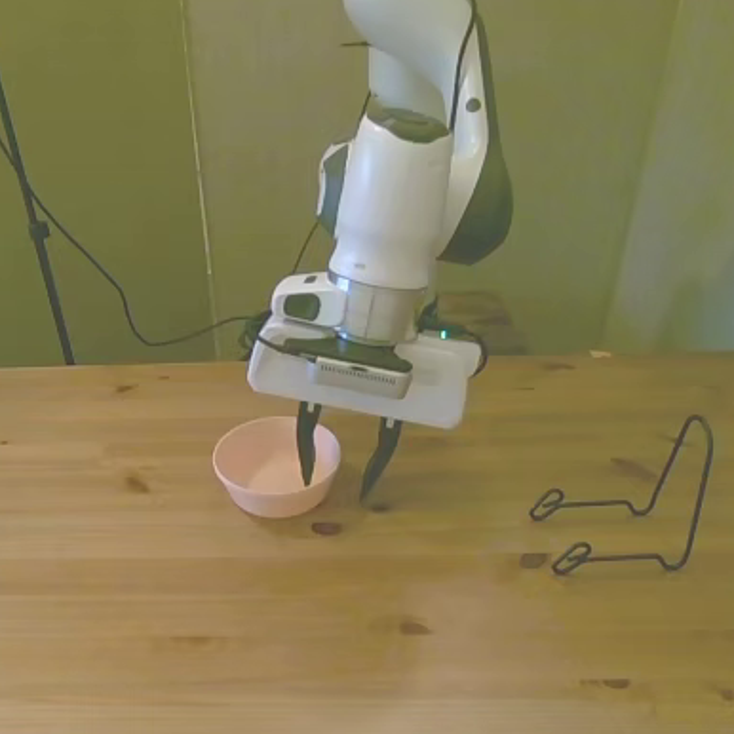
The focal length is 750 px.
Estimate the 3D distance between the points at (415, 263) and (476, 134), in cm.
17.6
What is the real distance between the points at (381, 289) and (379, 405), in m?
0.116
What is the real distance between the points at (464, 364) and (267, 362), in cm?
17.4
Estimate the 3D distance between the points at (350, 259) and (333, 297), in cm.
3.4
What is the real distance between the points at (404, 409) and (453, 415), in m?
0.044
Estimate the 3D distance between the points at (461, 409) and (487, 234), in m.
0.159
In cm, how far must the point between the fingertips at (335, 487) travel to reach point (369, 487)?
3.7
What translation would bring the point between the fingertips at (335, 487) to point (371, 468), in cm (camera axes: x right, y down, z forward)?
3.3, -2.1, -2.7
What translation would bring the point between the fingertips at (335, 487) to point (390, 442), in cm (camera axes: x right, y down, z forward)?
4.9, -4.6, -4.1
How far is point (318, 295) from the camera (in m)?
0.631
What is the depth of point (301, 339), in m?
0.665
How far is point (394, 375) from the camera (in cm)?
66.6
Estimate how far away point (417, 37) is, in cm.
72.1
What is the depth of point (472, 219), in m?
0.670
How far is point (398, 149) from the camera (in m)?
0.571
